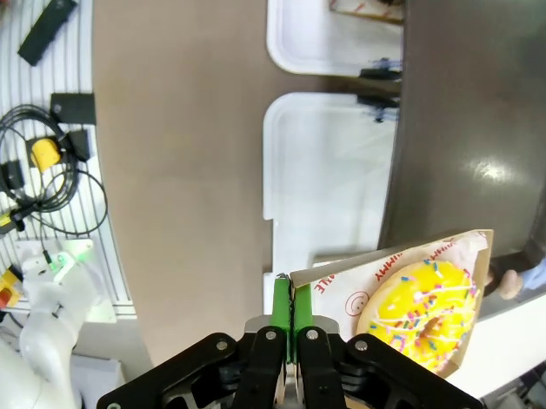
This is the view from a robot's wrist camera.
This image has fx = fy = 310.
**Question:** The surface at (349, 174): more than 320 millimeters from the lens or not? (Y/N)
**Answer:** Y.

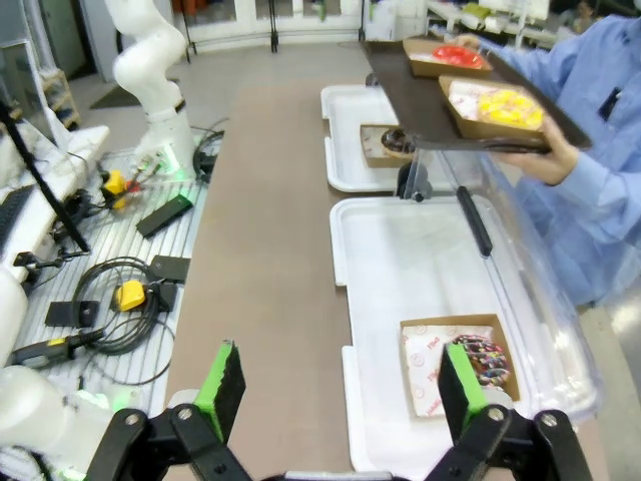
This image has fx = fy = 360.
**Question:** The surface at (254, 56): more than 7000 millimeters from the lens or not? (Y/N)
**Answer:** N.

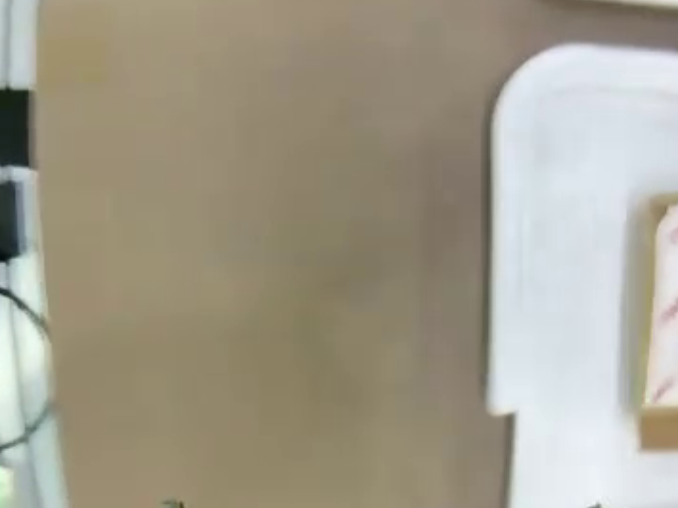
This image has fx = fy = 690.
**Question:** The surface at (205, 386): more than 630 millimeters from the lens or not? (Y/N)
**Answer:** N.

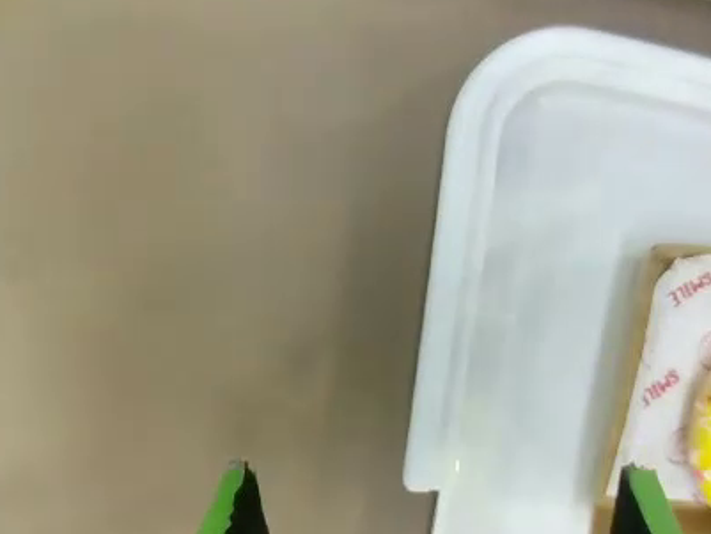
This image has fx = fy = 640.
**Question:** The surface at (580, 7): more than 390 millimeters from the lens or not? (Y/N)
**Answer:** N.

